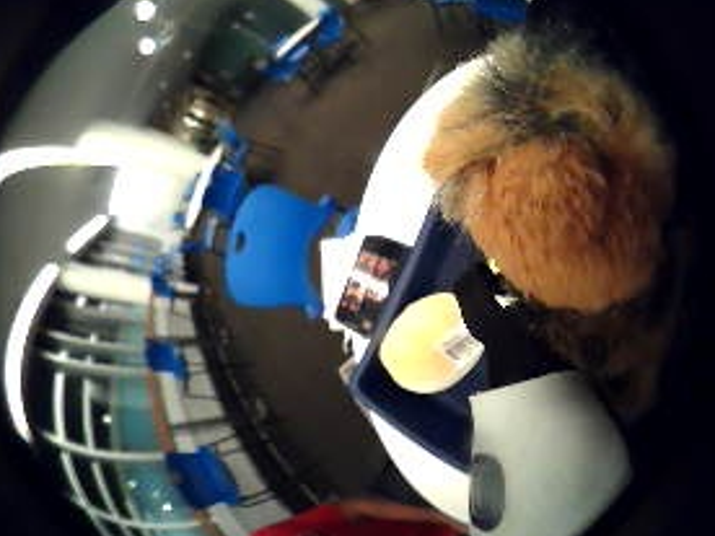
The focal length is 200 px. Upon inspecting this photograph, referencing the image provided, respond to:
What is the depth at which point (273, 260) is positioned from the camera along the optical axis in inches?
23.63

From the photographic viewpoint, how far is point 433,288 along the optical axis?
302mm

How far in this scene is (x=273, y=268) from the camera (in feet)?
1.975

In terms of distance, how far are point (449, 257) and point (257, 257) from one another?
0.551 meters

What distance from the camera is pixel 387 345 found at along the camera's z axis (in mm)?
245

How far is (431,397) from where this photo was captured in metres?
0.274

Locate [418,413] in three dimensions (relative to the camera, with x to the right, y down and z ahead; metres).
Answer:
(0.089, 0.195, 0.239)

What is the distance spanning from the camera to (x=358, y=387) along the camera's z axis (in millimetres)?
248

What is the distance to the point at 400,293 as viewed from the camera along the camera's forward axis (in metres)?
0.242

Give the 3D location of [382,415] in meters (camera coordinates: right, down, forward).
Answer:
(0.038, 0.184, 0.223)

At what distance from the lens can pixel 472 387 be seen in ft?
0.815

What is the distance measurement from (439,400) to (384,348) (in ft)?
0.441

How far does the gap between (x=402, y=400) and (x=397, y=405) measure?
0.016 metres

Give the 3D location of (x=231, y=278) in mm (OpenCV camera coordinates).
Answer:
(-414, 44, 588)

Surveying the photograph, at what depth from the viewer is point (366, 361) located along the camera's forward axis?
0.827 feet
